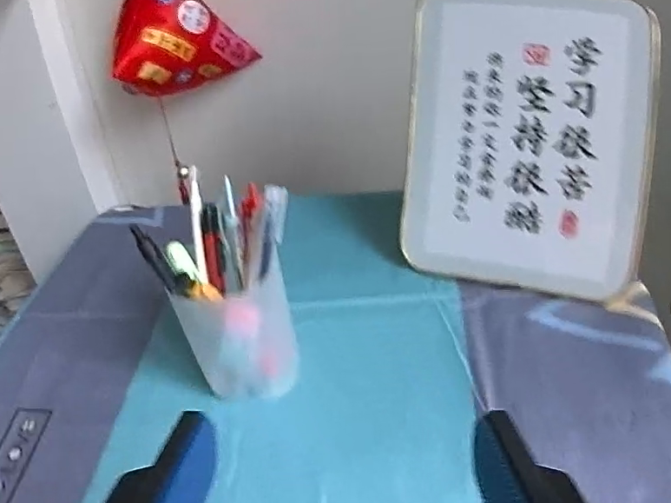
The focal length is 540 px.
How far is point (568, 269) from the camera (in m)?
0.387
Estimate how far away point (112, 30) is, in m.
0.664
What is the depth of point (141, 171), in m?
0.816
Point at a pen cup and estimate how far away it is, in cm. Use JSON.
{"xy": [242, 340], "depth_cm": 32.2}
